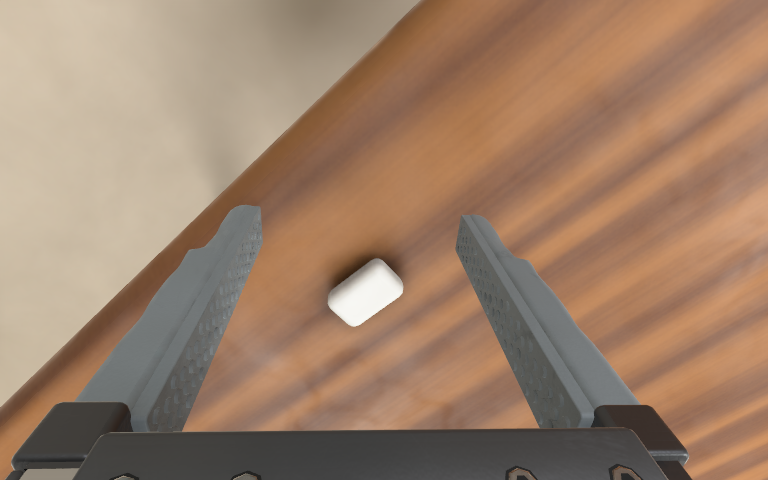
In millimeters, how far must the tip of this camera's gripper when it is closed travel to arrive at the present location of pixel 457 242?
40

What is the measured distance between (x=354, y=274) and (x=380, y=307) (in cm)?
2.2

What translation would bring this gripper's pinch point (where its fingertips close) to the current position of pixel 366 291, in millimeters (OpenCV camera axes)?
(0, 31, 39)

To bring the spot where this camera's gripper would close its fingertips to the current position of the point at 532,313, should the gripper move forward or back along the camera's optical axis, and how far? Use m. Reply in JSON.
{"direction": "back", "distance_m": 0.059}

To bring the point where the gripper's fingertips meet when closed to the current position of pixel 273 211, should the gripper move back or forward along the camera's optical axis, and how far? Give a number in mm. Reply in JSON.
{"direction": "forward", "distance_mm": 31}

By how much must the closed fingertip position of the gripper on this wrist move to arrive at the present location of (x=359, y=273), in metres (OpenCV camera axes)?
(-0.004, 0.022, 0.041)

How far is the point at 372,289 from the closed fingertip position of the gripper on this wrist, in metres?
0.05

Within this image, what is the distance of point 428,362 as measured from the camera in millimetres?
251

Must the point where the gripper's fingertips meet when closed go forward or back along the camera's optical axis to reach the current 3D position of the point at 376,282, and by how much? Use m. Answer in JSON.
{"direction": "forward", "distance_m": 0.037}

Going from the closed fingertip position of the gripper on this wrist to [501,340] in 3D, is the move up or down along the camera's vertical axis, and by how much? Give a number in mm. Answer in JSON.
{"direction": "down", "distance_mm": 35}

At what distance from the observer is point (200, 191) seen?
951mm

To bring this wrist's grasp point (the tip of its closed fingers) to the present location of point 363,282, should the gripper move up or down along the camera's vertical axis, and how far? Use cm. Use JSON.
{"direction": "down", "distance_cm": 2.6}

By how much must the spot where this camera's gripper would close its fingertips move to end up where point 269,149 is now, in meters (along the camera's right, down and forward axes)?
(-0.047, -0.040, 0.030)

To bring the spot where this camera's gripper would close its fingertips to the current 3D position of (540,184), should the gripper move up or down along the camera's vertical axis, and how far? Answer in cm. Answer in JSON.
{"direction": "up", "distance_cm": 2.3}

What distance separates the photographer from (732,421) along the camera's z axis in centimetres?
30.0

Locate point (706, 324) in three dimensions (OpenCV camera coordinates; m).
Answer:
(0.203, 0.053, 0.253)

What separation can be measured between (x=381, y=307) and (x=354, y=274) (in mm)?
23

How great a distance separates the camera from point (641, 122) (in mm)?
191

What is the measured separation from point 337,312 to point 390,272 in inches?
1.39

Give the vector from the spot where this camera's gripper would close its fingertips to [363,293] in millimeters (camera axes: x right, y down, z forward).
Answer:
(-1, 32, 40)
